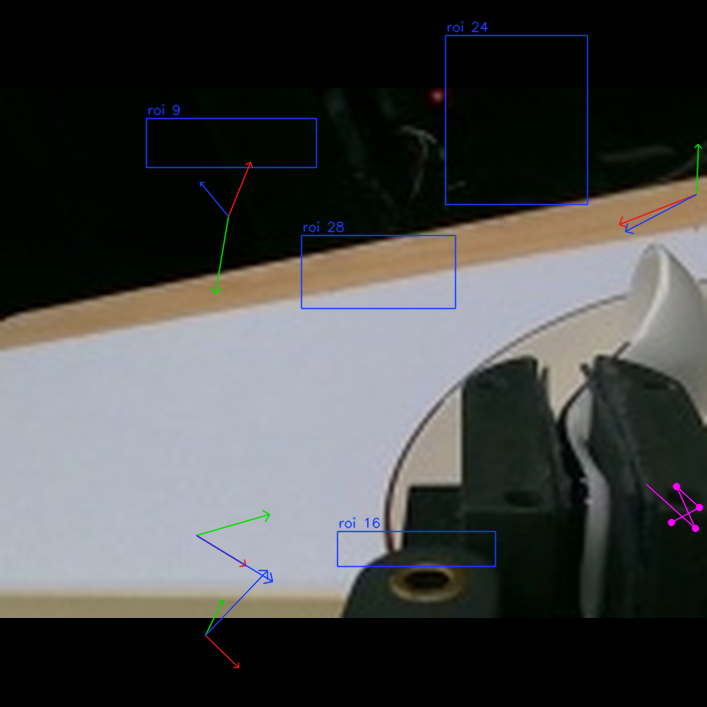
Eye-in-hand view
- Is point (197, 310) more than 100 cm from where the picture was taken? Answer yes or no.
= no
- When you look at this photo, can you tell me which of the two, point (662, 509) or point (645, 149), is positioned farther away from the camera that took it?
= point (645, 149)
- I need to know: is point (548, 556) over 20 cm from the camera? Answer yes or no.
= no
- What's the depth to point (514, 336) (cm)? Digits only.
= 39.3
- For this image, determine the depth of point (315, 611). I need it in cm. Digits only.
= 28.4
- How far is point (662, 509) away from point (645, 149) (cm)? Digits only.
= 183.9
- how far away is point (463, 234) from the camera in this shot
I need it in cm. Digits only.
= 55.4
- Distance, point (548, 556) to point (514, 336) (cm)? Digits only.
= 32.1
